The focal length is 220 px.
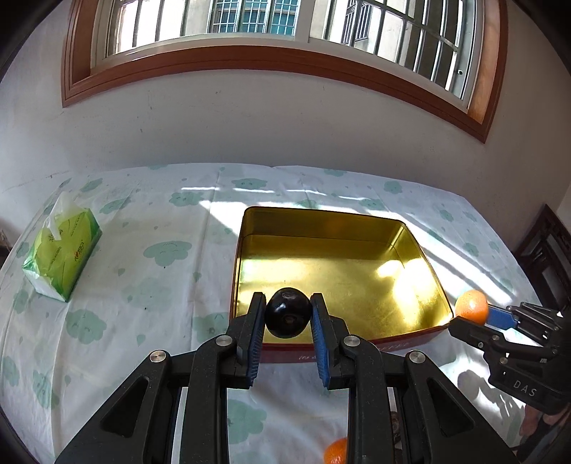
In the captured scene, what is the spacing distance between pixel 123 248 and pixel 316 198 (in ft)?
1.10

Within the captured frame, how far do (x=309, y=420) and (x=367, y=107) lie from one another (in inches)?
26.49

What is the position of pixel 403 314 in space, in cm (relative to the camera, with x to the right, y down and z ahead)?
(14.7, 9.2, 23.8)

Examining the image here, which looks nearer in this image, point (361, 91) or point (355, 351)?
point (355, 351)

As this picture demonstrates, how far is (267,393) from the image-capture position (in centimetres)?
16.2

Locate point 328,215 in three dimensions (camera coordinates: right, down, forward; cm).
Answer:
(5.5, -3.5, 28.9)

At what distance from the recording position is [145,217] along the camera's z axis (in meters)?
0.30

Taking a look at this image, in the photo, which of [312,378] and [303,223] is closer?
[312,378]

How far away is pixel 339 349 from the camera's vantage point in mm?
72

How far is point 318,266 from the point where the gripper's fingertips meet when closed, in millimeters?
155

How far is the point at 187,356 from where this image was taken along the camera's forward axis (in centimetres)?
6.8

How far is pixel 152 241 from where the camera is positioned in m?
0.27

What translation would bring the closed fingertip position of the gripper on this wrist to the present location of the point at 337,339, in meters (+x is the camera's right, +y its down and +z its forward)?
(0.020, 0.003, -0.053)

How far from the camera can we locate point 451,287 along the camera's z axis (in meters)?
0.28

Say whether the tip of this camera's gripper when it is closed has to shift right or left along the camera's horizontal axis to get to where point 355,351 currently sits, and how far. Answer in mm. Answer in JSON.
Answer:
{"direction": "right", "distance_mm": 25}

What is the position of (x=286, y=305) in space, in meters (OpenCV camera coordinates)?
(0.000, 0.032, 0.106)

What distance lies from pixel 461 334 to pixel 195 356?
7.40 inches

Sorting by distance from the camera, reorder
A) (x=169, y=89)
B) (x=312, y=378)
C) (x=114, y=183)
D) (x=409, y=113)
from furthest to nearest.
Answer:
(x=409, y=113) → (x=169, y=89) → (x=114, y=183) → (x=312, y=378)

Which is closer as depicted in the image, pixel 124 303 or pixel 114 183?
pixel 124 303

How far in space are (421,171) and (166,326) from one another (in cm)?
83.3

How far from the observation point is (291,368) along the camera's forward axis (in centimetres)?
18.2

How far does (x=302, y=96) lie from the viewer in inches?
18.81

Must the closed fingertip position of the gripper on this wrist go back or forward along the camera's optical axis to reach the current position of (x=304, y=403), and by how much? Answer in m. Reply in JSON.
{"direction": "forward", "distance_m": 0.028}

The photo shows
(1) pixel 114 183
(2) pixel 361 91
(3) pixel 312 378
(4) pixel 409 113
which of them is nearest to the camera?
(3) pixel 312 378

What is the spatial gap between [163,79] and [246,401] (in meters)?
0.67

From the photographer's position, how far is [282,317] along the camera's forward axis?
10.5 cm

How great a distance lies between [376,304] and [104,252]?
14.98 inches
